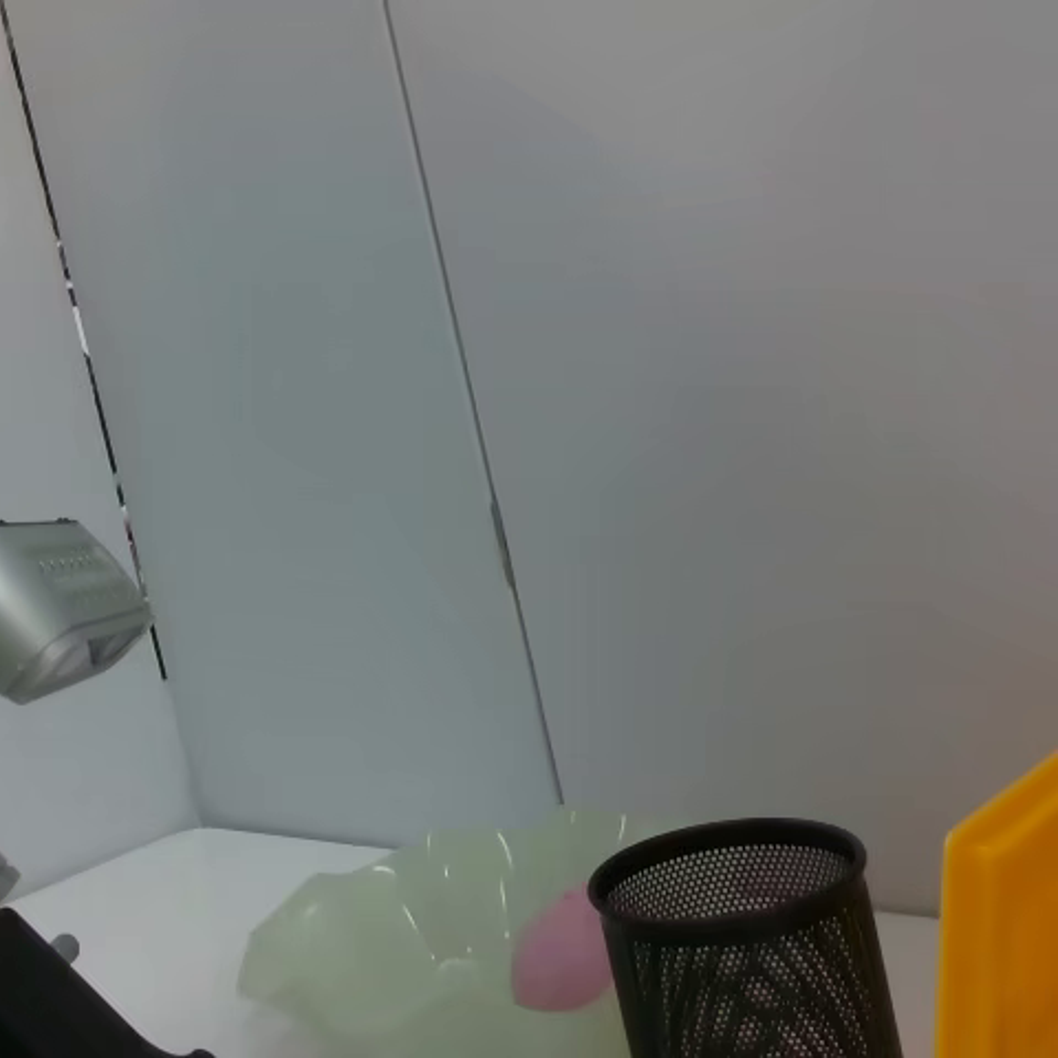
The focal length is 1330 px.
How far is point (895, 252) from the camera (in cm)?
53.3
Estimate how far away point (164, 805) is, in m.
1.031
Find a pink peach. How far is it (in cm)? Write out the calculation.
Position in the image: (552, 959)
Edges: (546, 910), (569, 1011)
Size in pixels = sqrt((569 - 546)^2 + (1011 - 910)^2) = 104 px
Physical size ≈ 4.0 cm
Depth = focal length * physical size / size in pixels = 1330 * 4.0 / 104 = 51.2 cm
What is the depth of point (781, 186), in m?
0.562
